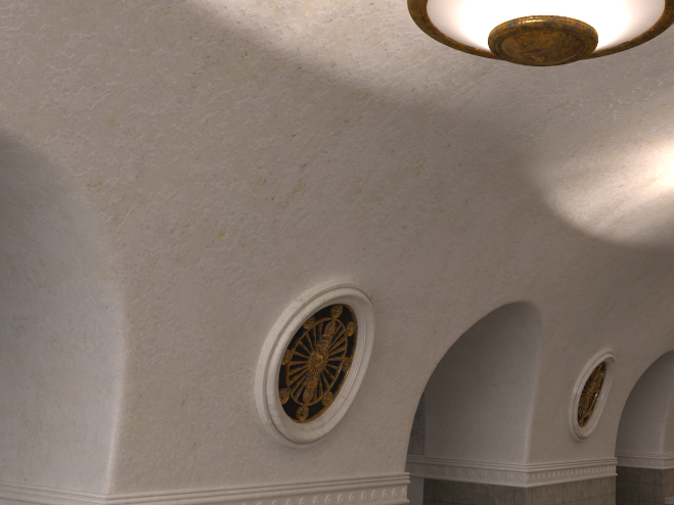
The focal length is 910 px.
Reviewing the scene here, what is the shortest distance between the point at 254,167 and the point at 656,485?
475 inches

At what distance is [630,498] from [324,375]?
10022 millimetres

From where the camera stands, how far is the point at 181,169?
476cm

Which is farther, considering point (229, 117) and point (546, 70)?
point (546, 70)

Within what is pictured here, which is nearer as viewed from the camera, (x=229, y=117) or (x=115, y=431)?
(x=229, y=117)

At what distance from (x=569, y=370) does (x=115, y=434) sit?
672 cm

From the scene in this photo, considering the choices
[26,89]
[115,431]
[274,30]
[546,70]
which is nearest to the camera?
[26,89]

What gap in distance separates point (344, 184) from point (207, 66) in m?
1.54

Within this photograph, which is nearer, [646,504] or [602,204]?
[602,204]

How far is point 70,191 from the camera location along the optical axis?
4.43m

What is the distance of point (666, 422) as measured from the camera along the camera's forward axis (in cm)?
1483

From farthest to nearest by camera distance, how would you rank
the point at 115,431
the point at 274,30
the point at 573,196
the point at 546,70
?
the point at 573,196, the point at 546,70, the point at 115,431, the point at 274,30

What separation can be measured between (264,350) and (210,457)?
751 millimetres

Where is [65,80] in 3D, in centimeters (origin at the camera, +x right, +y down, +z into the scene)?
(-116, -74, 401)

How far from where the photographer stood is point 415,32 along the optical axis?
4.81m

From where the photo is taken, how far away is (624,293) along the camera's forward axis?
409 inches

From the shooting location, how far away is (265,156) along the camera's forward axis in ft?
16.7

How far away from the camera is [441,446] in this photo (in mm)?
10518

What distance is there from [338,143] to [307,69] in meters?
0.72

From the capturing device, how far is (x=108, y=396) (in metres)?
5.09

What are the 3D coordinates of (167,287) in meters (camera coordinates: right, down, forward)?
(-0.94, 0.20, 5.11)

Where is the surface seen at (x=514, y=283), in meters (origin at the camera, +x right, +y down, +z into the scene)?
(1.64, 0.29, 8.29)

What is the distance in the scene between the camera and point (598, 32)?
3195 mm
